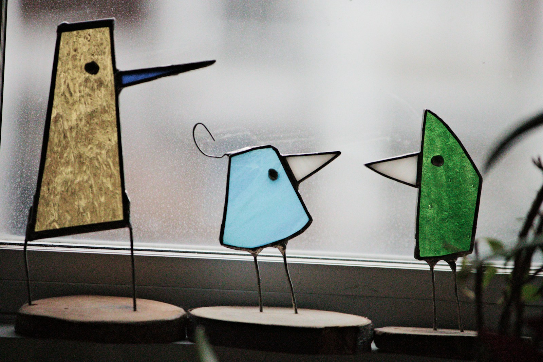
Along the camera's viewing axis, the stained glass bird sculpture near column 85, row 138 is 39.6cm out.
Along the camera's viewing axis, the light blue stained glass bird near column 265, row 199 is 41.0cm out.
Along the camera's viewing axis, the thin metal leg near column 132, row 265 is 39.6cm out.
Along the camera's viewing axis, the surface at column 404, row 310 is 43.4cm out.
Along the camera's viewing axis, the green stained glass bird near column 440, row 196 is 40.5cm out.
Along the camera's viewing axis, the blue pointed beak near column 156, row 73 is 39.3cm out.
